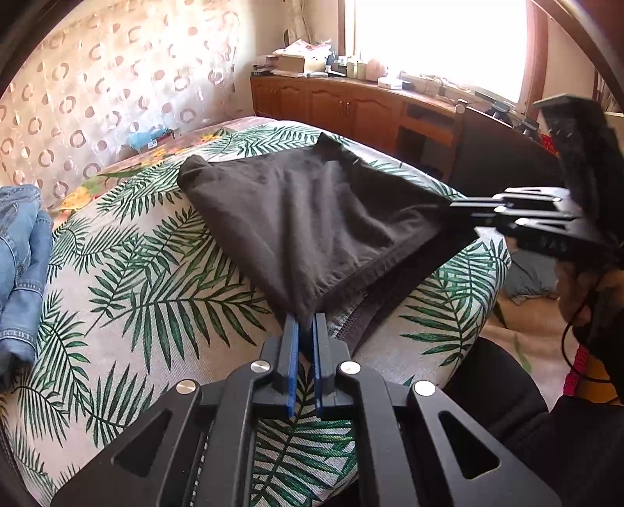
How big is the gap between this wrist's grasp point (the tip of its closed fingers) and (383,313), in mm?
54

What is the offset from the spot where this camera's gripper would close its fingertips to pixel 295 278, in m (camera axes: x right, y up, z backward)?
(-0.006, 0.026, -0.004)

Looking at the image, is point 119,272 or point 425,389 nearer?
point 425,389

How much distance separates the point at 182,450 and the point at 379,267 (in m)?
0.131

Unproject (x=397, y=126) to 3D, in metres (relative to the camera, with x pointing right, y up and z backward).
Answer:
(0.472, 0.714, -1.048)

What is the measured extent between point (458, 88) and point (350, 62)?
74.5 centimetres

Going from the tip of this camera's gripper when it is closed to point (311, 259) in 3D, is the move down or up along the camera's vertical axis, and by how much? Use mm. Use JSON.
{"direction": "up", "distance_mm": 37}

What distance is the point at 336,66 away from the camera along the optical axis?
1275 mm

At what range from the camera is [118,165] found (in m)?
0.874

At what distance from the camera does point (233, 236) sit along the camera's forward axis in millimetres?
161

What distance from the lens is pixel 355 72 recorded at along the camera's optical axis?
1.211 m

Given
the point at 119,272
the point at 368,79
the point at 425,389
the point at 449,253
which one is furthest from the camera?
the point at 368,79

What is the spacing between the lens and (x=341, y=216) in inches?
6.75

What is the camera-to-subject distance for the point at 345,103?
1.167 meters

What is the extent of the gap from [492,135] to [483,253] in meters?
0.548

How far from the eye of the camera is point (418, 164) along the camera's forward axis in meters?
1.300

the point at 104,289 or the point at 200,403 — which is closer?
the point at 200,403

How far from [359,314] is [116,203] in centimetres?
33.8

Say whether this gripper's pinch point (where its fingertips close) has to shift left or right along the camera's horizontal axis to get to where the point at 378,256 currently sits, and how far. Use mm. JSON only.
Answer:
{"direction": "right", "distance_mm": 44}

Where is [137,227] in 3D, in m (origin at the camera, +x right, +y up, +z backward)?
(-0.183, 0.039, -0.213)

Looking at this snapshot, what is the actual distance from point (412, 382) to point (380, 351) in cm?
2.8

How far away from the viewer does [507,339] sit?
1.093 ft

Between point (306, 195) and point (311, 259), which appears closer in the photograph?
point (311, 259)

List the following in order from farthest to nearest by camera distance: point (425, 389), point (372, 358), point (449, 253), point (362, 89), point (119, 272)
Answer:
point (362, 89)
point (119, 272)
point (449, 253)
point (372, 358)
point (425, 389)

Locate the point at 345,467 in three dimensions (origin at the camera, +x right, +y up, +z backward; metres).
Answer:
(0.020, -0.104, -0.090)

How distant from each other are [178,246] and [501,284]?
30.0 centimetres

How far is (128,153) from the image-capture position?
4.119 ft
